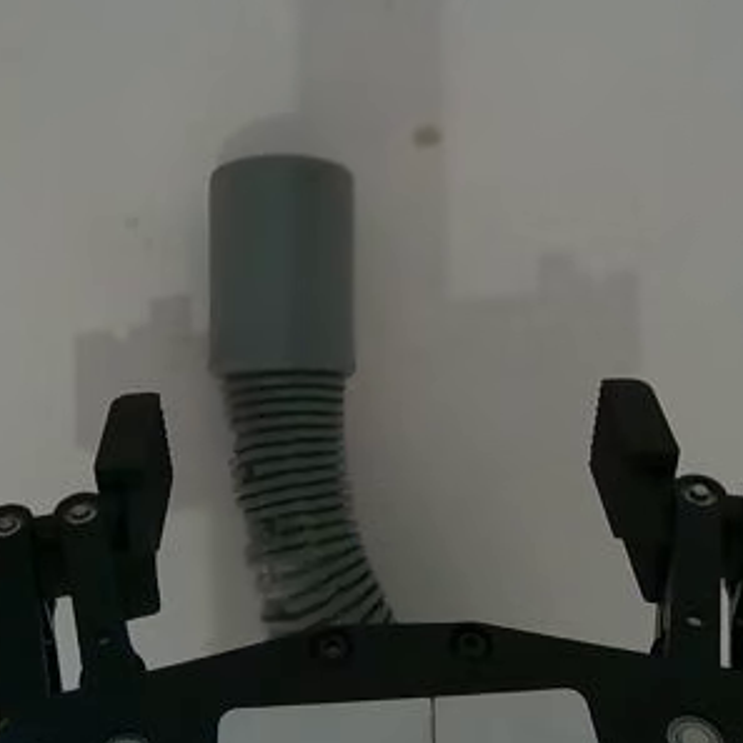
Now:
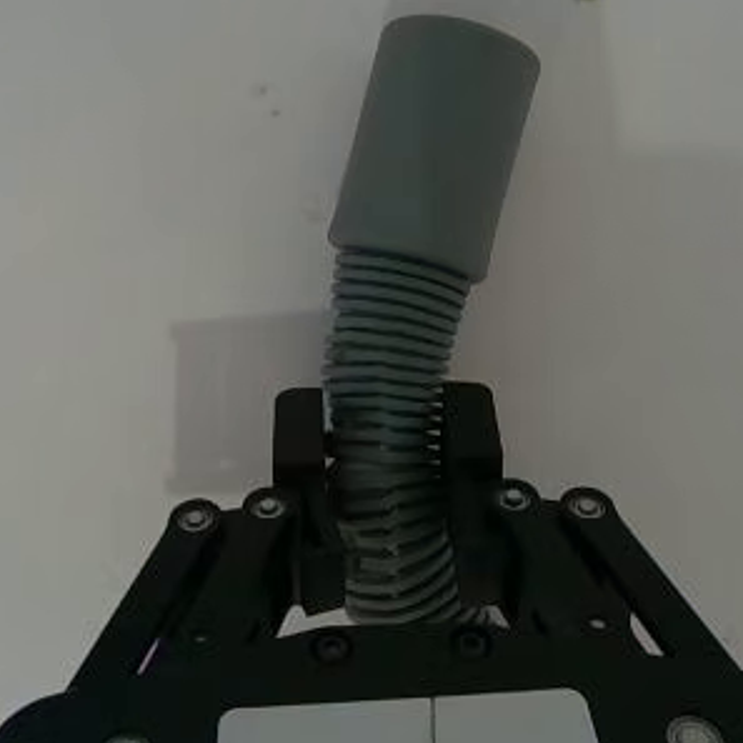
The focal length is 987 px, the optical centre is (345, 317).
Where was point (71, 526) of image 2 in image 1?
out of view
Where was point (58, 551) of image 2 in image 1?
out of view
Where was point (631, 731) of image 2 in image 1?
on the gripper
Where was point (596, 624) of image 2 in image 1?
hidden
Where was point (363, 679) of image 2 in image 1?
on the gripper
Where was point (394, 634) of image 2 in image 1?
on the gripper
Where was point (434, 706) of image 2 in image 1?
on the gripper
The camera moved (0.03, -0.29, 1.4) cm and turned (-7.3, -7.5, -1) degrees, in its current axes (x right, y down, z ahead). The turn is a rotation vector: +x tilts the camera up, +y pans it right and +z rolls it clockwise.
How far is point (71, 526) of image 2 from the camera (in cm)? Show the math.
In image 1: out of view, so can't triangulate
Depth ~ 16.9 cm
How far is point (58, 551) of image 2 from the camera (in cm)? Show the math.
In image 1: out of view, so can't triangulate
Depth ~ 16.9 cm
